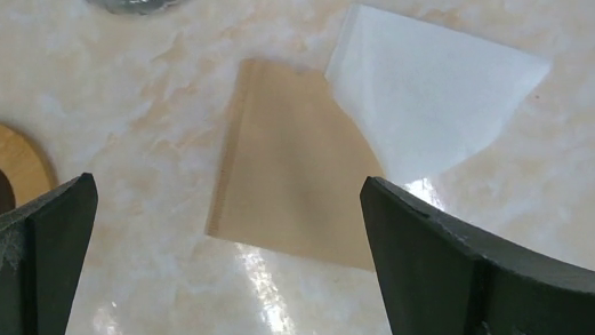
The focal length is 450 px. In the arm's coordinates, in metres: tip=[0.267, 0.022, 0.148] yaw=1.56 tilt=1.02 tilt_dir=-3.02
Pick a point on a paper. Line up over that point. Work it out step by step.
Paper: at (431, 93)
Where the gripper would land: (273, 186)
Offset right in the image ≈ 0.094 m
Offset up in the image ≈ 0.056 m
Image right, in the arm's axes = (cos(yaw), sin(yaw)) = (cos(1.56), sin(1.56)) = (0.011, 1.000)
Image up, in the arm's axes = (-sin(yaw), cos(yaw)) = (-1.000, 0.011)
Move = offset right * image right + offset up * image up = 0.094 * (0.011, 1.000) + 0.056 * (-1.000, 0.011) = (-0.055, 0.095) m
Target = tip + move = (0.267, 0.022) + (-0.055, 0.095) = (0.212, 0.117) m
Distance to move = sqrt((-0.055)^2 + 0.095^2) = 0.110 m
Already lined up (within 0.02 m)? 0.110 >= 0.02, so no
